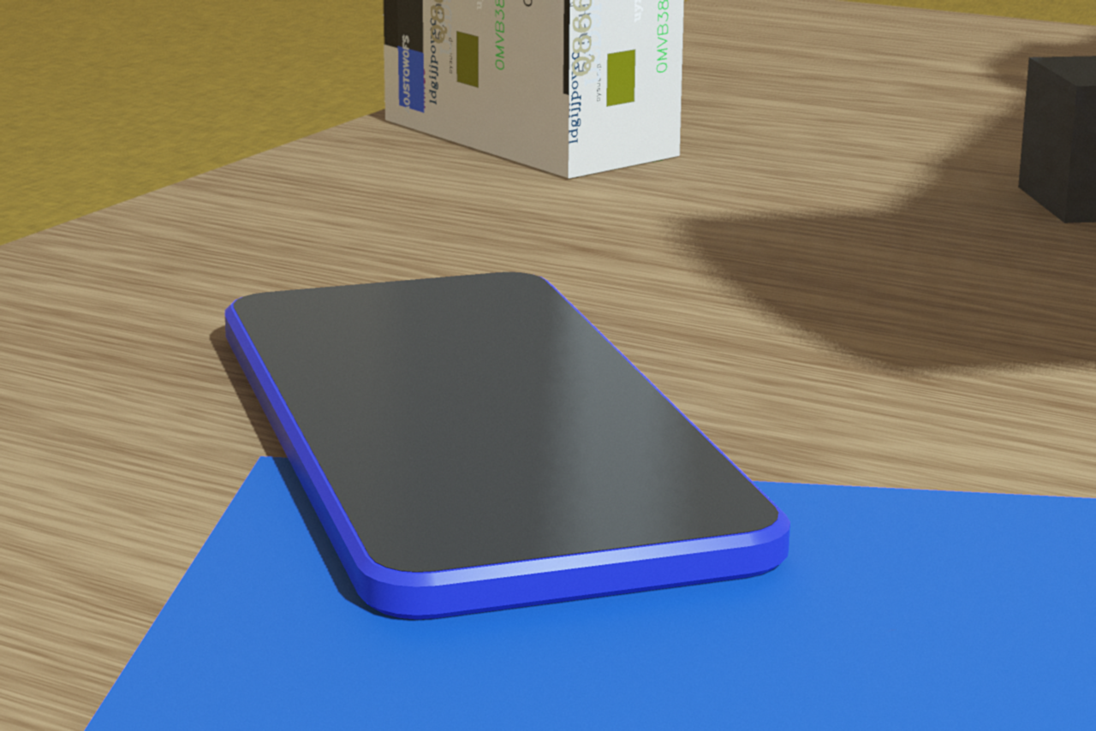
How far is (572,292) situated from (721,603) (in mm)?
170

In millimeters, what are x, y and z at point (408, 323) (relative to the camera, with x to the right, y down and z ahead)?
(-30, -9, 462)

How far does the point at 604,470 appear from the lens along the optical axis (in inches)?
15.16

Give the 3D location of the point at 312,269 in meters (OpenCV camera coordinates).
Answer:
(-0.057, -0.024, 0.529)

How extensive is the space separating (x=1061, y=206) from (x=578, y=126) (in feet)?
0.440

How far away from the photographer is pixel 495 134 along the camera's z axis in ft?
2.071

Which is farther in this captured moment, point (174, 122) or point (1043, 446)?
point (174, 122)

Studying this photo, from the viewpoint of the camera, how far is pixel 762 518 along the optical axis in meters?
0.366

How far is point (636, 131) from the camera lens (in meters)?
0.621

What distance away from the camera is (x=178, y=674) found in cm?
33.0

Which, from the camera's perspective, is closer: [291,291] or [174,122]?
[291,291]

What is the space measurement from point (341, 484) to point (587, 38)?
9.92 inches

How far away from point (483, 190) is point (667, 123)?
0.064m

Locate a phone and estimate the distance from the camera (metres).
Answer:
[491, 448], 0.395 metres

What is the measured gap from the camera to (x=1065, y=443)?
0.423 metres

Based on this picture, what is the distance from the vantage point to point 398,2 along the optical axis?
0.655 metres

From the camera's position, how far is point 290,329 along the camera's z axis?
0.457 metres

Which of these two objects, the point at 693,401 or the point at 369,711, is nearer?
the point at 369,711
